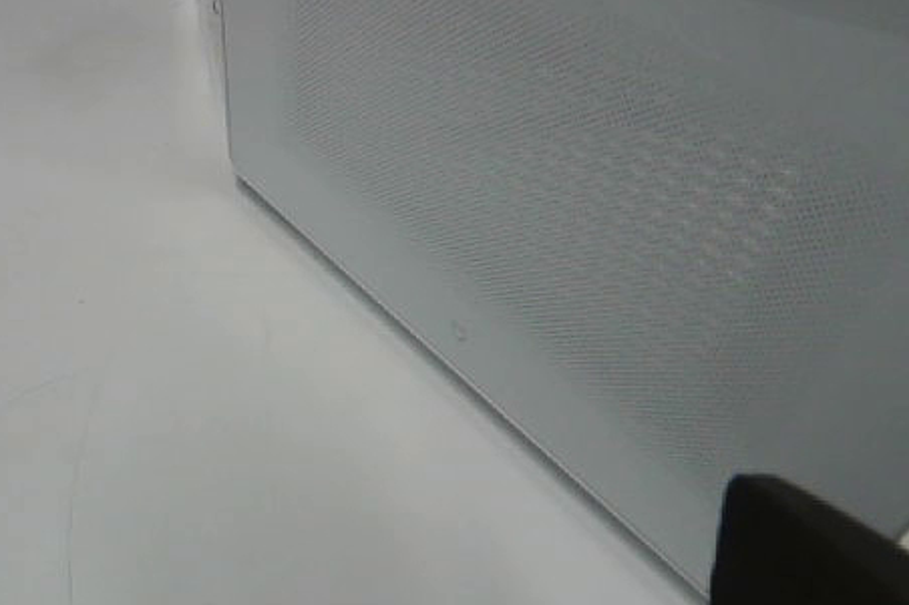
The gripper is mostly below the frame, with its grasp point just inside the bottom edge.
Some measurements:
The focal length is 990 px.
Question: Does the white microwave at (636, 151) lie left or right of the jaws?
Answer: Pretty sure it's right.

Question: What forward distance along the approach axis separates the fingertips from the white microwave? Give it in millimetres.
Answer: Approximately 185 millimeters.

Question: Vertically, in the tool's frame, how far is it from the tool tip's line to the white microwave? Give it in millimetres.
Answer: Around 21 millimeters up, I think.

